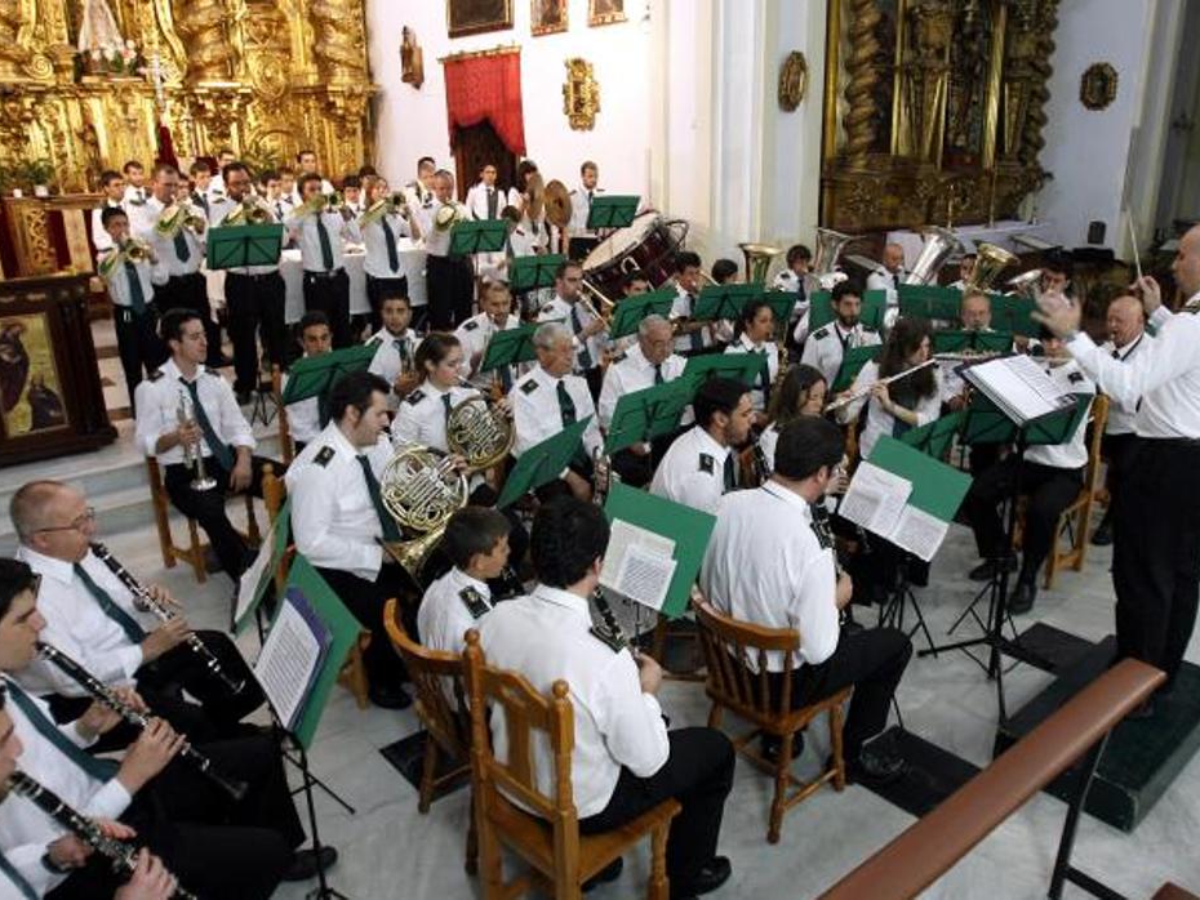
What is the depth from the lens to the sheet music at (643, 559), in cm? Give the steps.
Opposite edges: (605, 552), (672, 578)
True span parallel to the image plane ≈ 26.9 cm
Apparent span = √((672 − 605)² + (578 − 552)²) = 72 px
Focal length ≈ 940 px
Depth = focal length × true span / apparent span = 940 × 26.9 / 72 = 351.2 cm
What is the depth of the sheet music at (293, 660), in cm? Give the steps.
Opposite edges: (294, 589), (293, 732)
True span parallel to the image plane ≈ 42.2 cm
Apparent span = √((294 − 293)² + (732 − 589)²) = 143 px
Depth = focal length × true span / apparent span = 940 × 42.2 / 143 = 277.4 cm
